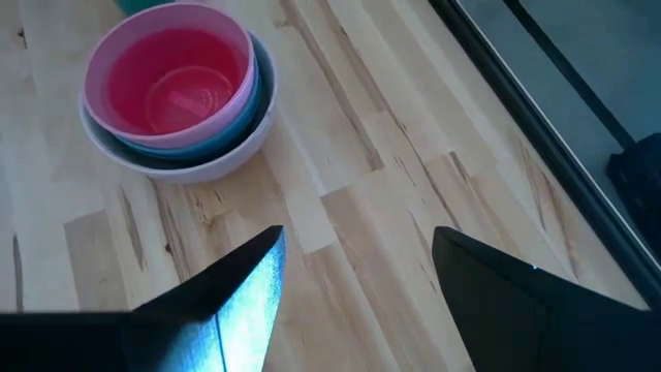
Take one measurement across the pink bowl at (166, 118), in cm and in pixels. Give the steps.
True size ≈ 15.5 cm
Edges: (86, 75), (253, 75)
Size in pixels = 253 − 86 = 167 px
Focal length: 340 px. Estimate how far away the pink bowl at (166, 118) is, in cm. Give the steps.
Distance from the camera = focal length × true size ÷ size in pixels = 340 × 15.5 ÷ 167 = 31.6 cm
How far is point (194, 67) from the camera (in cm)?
36.2
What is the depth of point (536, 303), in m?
0.061
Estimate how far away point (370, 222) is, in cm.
38.0
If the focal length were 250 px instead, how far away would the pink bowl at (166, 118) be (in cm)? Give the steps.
Distance from the camera = focal length × true size ÷ size in pixels = 250 × 15.5 ÷ 167 = 23.2 cm
